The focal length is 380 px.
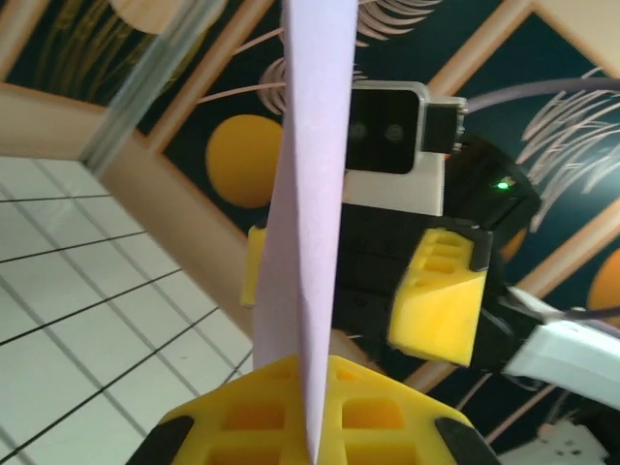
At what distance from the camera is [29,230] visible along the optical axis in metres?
0.528

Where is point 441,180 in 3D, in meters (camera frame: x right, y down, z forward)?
(0.065, -0.026, 0.187)

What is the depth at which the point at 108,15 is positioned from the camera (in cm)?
59.2

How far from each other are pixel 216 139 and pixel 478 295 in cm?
69.3

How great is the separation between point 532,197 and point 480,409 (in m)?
0.574

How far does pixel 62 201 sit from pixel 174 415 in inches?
26.74

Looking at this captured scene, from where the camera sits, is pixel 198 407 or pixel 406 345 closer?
pixel 198 407

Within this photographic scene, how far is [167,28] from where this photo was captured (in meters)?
0.707

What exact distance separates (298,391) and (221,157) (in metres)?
0.726

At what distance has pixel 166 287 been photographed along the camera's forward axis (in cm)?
65.0

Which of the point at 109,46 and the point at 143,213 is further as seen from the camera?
the point at 143,213

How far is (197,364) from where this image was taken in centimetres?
56.4

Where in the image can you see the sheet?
(310, 194)

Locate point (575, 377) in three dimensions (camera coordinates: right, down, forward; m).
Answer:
(0.215, 0.114, 0.304)

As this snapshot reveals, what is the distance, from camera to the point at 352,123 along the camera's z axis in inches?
7.48

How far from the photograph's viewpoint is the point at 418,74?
2.131 feet

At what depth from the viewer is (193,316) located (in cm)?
64.3

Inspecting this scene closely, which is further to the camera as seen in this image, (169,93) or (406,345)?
(169,93)
